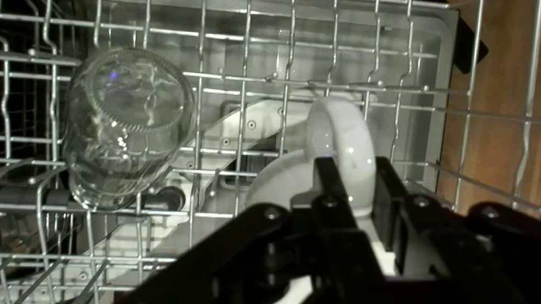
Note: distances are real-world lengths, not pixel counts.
A straight line from the spot at pixel (350,223) to the spot at pixel (124,160) would be 187 millimeters long.
Of the spot at pixel (123,124) and the spot at pixel (424,42), the one in front from the camera's view is the spot at pixel (123,124).
Taking depth into account, the spot at pixel (123,124) and the spot at pixel (364,15) are 619 millimeters apart.
